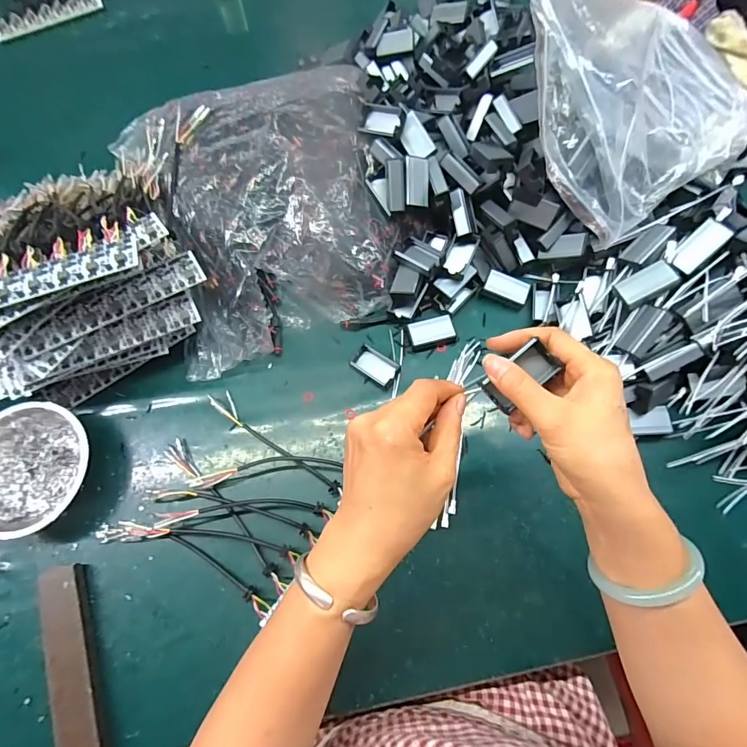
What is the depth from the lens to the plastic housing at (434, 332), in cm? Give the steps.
Edges: (408, 339), (454, 327)
Physical size across the view ≈ 5.4 cm
Size in the image = √((454 − 408)² + (339 − 327)²) = 48 px
Focal length ≈ 420 px
Depth = focal length × physical size / size in the image = 420 × 5.4 / 48 = 47.2 cm
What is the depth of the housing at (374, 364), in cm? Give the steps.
Edges: (357, 354), (394, 379)
Physical size across the view ≈ 5.1 cm
Size in the image = √((394 − 357)² + (379 − 354)²) = 45 px
Depth = focal length × physical size / size in the image = 420 × 5.1 / 45 = 47.6 cm
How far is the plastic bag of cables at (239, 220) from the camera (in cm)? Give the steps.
Edges: (179, 98), (266, 355)
Physical size across the view ≈ 32.5 cm
Size in the image = √((266 − 179)² + (355 − 98)²) = 271 px
Depth = focal length × physical size / size in the image = 420 × 32.5 / 271 = 50.4 cm
